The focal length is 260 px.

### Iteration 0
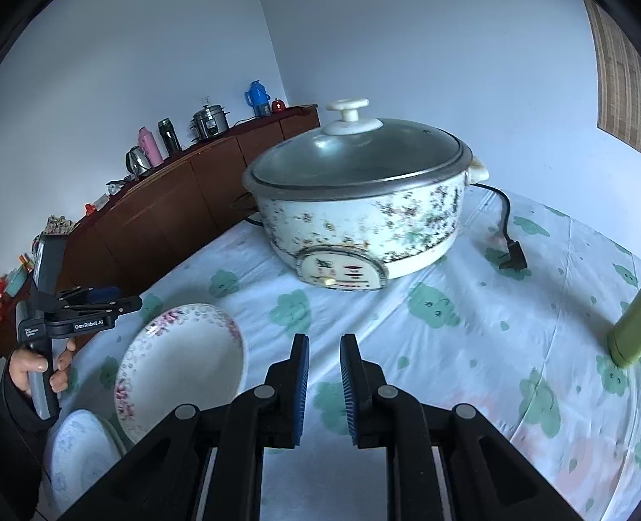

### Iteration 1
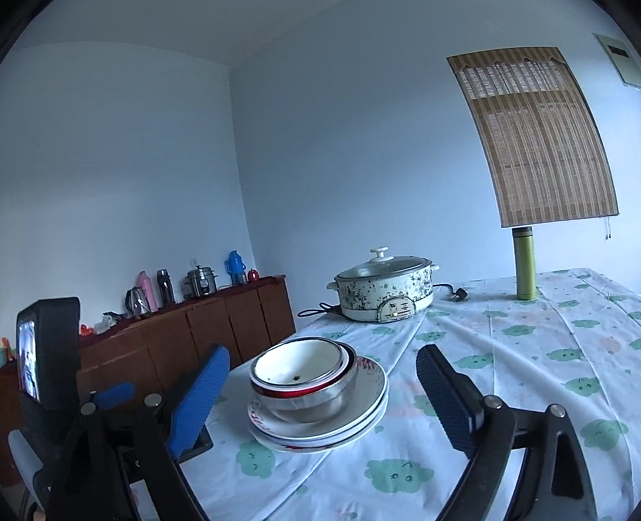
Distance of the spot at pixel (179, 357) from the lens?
65.6 in.

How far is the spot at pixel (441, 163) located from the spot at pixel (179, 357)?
99.4 in.

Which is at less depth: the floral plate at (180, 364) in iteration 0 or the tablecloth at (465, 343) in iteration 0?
The tablecloth.

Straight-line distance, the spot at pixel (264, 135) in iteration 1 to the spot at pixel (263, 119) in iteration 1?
9.0 in.

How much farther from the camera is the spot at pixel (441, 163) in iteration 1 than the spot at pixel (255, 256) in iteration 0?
54.8 in.

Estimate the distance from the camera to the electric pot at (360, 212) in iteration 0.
8.5 in.

